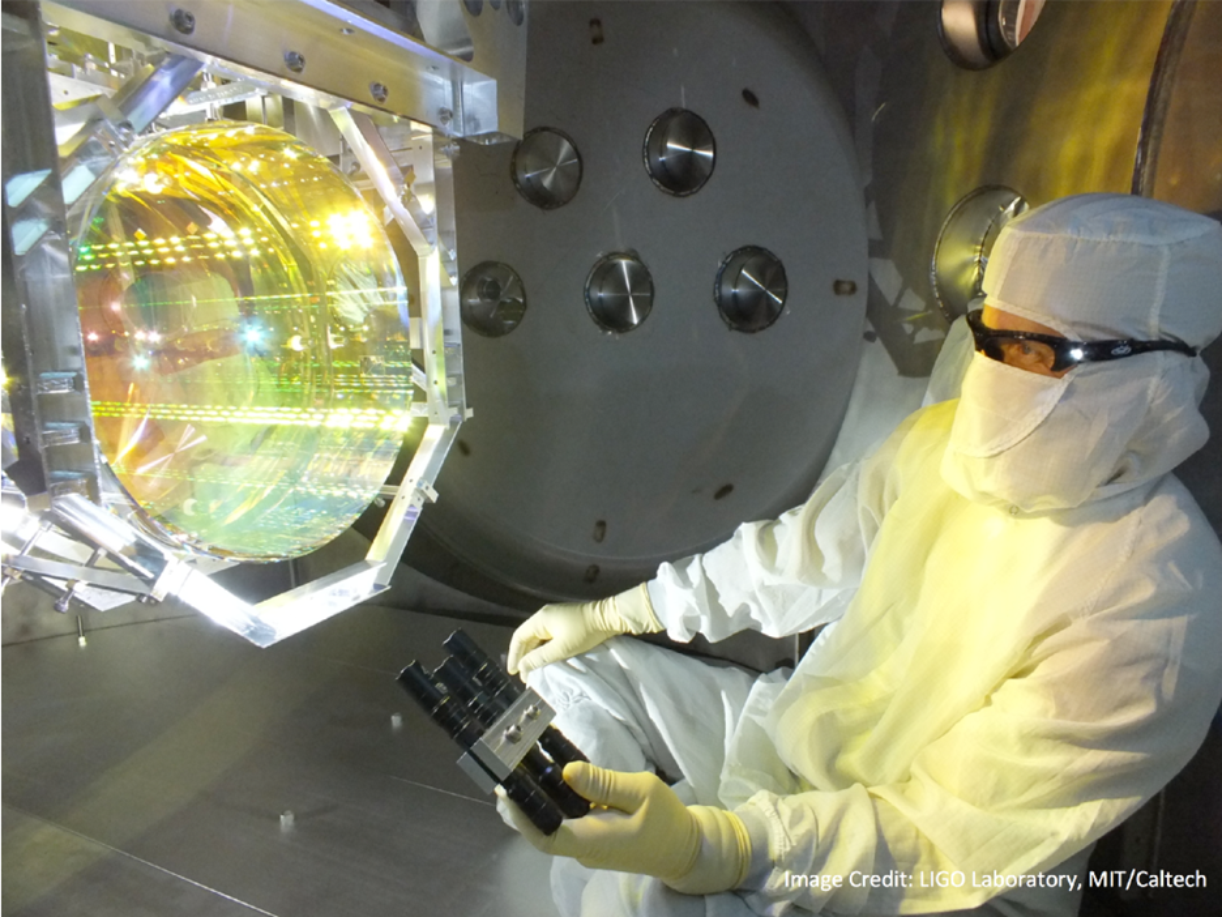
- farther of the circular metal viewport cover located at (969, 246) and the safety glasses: The circular metal viewport cover
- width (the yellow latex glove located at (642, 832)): 8 cm
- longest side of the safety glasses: 18 cm
